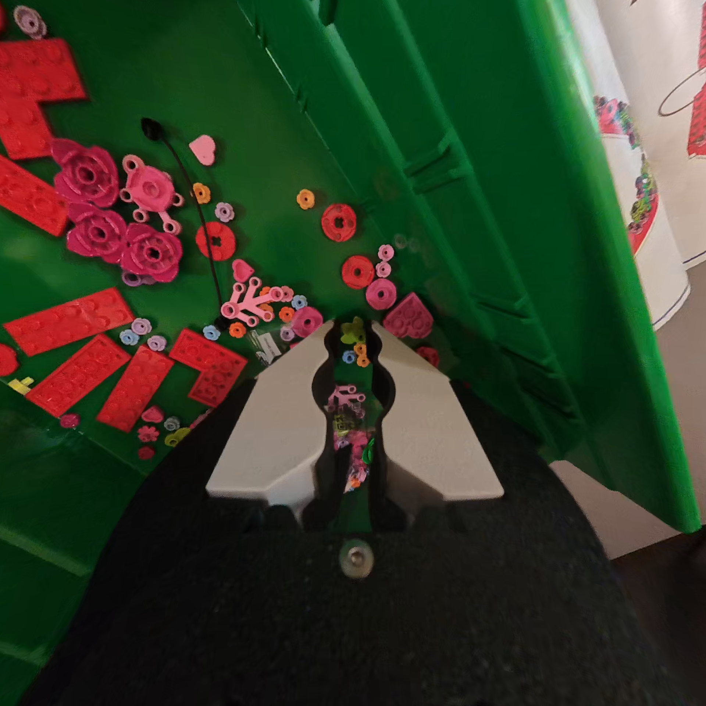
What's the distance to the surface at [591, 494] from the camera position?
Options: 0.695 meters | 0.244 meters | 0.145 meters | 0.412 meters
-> 0.244 meters
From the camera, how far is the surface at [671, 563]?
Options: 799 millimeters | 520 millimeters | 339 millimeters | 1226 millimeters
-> 339 millimeters
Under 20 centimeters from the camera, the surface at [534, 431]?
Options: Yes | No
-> Yes
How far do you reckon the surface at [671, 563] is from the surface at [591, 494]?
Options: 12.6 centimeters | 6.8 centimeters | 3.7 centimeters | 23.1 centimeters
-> 23.1 centimeters
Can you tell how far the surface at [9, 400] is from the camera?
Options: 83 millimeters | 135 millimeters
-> 135 millimeters
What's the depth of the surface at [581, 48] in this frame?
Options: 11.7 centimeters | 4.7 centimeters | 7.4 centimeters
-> 11.7 centimeters
